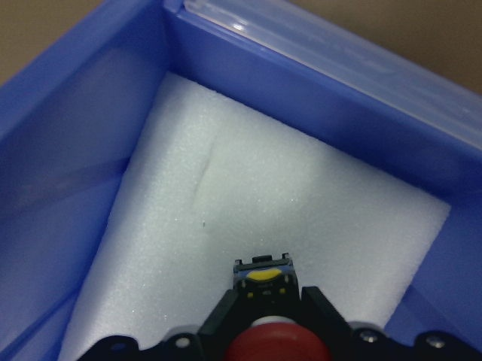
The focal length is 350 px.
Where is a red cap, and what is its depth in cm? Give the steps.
Pixel: (271, 344)
Edges: (234, 340), (320, 340)
Apparent size = 320 − 234 = 86 px
Actual size ≈ 2.8 cm
Distance from the camera = focal length × actual size / apparent size = 350 × 2.8 / 86 = 11.4 cm
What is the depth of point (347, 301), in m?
0.198
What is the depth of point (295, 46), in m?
0.148
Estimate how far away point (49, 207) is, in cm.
12.9
